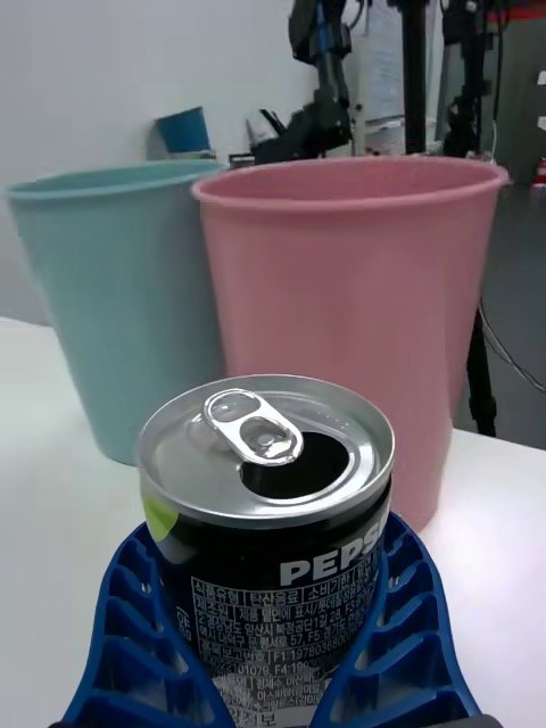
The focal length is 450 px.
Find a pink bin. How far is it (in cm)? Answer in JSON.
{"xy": [386, 281], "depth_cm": 19.4}
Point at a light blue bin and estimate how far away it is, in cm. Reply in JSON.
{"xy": [127, 287], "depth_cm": 29.3}
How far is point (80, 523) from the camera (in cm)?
32.9
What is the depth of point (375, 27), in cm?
278.2
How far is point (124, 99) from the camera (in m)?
1.634
